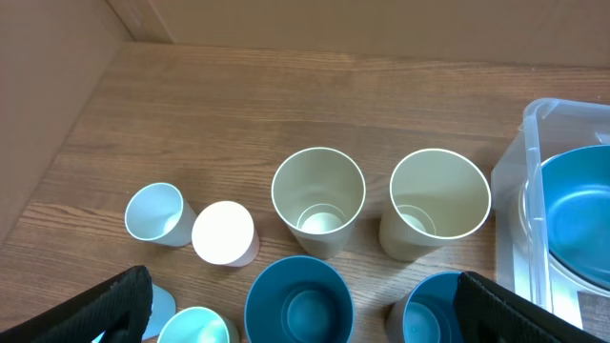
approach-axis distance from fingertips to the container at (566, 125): 11.1 inches
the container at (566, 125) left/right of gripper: right
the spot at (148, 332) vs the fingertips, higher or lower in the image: lower
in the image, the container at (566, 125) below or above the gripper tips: above
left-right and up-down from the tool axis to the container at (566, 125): 12.2 inches right, then 1.5 inches down
